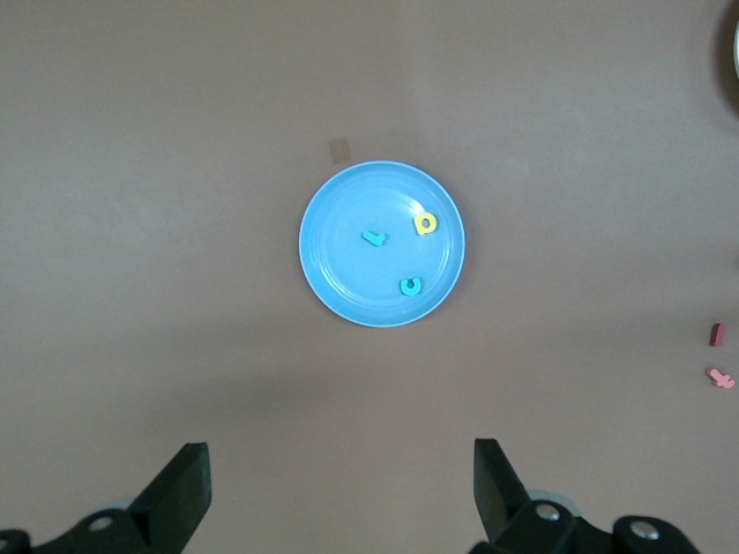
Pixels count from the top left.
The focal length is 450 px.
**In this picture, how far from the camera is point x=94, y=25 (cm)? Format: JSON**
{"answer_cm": 53.8}

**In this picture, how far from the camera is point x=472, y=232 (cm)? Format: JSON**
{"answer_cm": 55.0}

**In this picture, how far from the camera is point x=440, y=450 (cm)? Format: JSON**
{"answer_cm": 58.6}

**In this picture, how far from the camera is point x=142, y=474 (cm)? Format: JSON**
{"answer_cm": 60.9}

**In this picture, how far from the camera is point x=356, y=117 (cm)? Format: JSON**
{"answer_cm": 53.9}

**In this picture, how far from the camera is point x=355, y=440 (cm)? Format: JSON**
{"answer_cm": 58.9}

